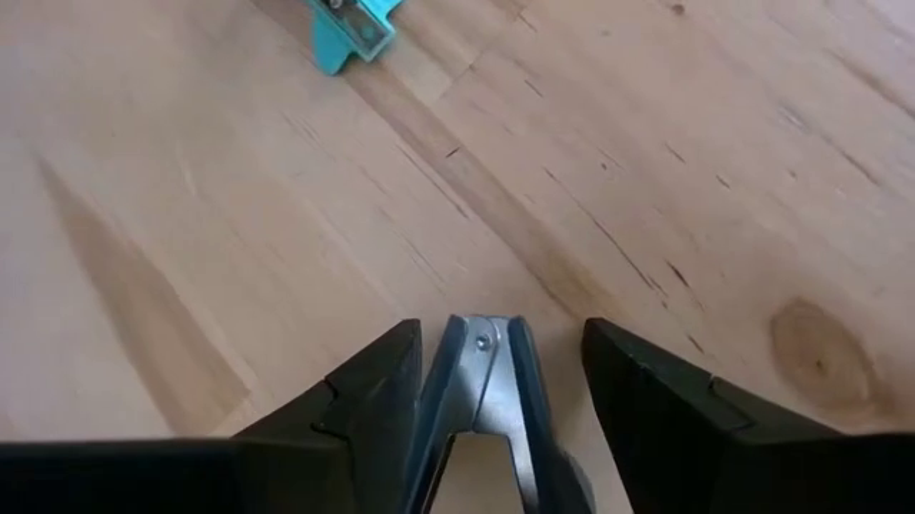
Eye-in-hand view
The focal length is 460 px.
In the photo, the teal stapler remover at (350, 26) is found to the left of the gripper.
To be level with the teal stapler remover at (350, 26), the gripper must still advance 0.038 m.
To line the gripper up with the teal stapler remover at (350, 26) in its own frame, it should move 0.041 m left and 0.070 m up.
